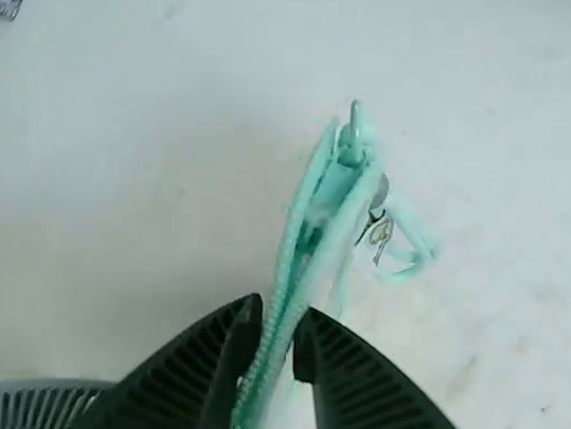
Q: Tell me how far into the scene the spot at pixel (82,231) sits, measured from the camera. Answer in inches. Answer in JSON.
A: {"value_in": 13.5}
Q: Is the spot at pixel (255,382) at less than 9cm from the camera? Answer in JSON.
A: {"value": false}
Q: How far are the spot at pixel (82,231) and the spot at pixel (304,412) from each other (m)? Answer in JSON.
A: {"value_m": 0.191}
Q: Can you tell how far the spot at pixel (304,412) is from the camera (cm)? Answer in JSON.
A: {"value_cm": 29.2}
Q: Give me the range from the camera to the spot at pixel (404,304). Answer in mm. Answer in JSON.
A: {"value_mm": 307}
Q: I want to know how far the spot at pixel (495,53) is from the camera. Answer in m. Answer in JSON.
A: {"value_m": 0.354}
